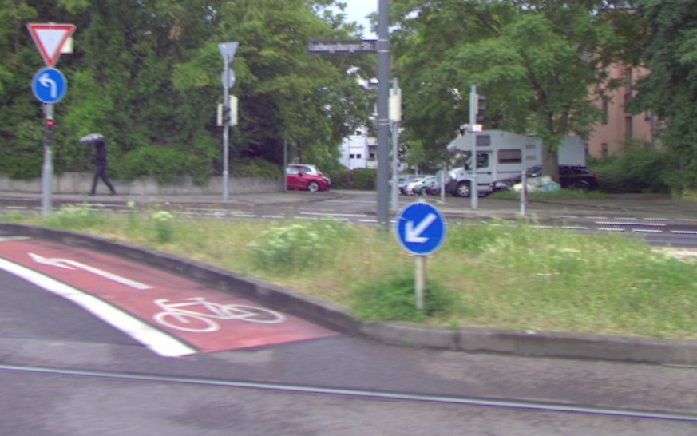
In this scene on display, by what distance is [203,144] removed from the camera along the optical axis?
24.9 m

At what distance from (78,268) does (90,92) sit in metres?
16.3

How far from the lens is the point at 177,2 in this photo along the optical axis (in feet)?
78.5

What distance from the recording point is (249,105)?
2800 centimetres

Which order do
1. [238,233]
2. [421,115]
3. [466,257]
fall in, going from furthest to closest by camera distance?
[421,115] → [238,233] → [466,257]

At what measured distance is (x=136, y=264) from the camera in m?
8.86

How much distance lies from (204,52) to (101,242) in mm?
15205

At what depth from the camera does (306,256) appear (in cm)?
850

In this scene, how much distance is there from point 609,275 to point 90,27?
20138 mm

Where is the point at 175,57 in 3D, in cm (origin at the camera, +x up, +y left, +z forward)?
(518, 582, 2587)

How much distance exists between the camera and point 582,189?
3105 centimetres

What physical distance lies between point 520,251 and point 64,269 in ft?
16.5

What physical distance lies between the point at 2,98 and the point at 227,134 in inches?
301

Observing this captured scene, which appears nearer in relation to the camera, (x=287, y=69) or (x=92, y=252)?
(x=92, y=252)

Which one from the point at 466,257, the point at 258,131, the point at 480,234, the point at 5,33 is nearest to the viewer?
the point at 466,257

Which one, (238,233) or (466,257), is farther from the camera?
(238,233)

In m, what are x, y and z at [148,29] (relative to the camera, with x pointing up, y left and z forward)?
(5.93, 6.57, 25.01)

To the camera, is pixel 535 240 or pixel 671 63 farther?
pixel 671 63

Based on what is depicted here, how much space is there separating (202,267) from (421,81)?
90.2 ft

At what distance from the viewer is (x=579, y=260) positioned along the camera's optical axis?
900 centimetres

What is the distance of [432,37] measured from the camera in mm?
31592

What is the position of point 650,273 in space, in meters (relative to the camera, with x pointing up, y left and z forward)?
(-0.48, -2.79, 8.21)

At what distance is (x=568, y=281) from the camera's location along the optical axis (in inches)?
308
